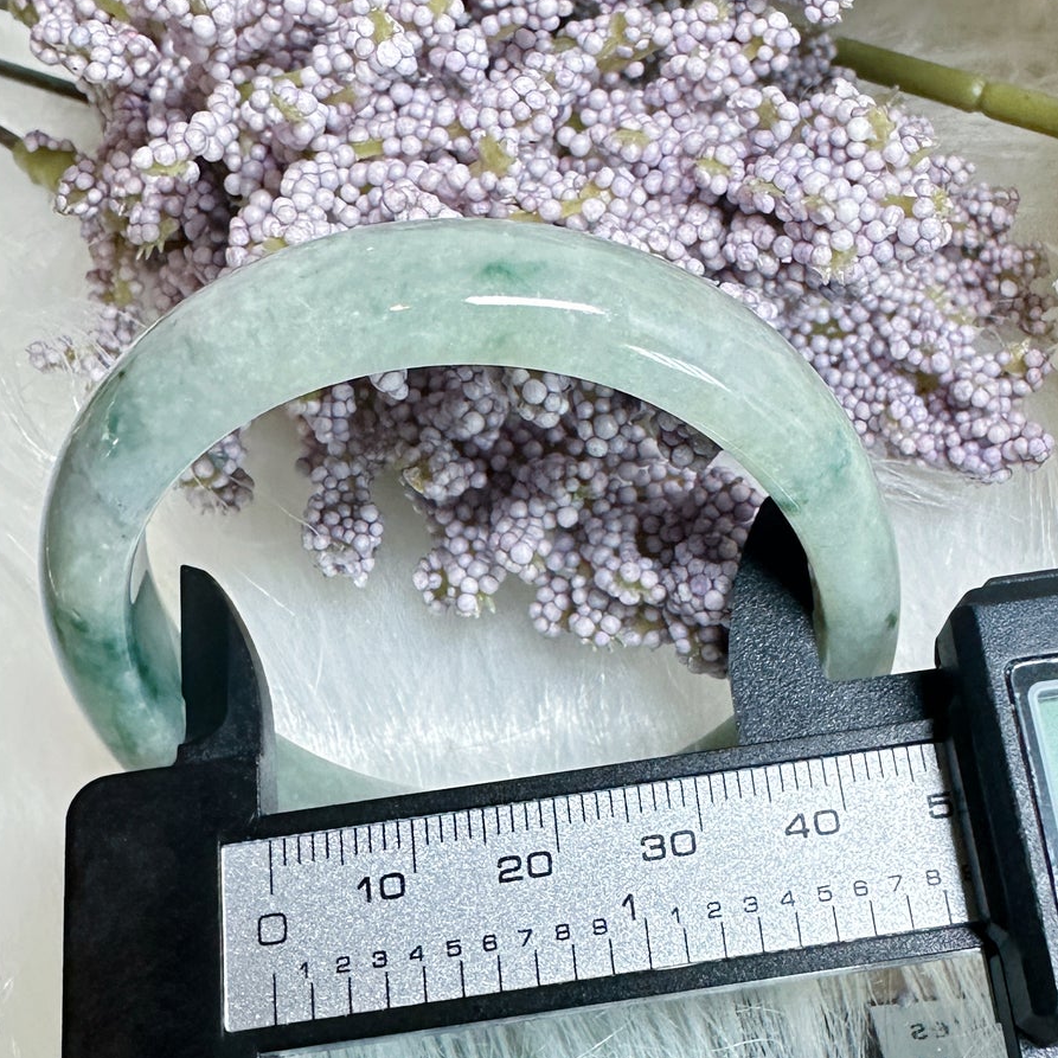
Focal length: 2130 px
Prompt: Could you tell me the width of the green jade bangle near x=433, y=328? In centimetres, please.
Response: About 5.4 centimetres

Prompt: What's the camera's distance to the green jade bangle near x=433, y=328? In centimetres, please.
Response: About 14.9 centimetres

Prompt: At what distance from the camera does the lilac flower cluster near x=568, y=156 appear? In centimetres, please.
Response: About 17.8 centimetres

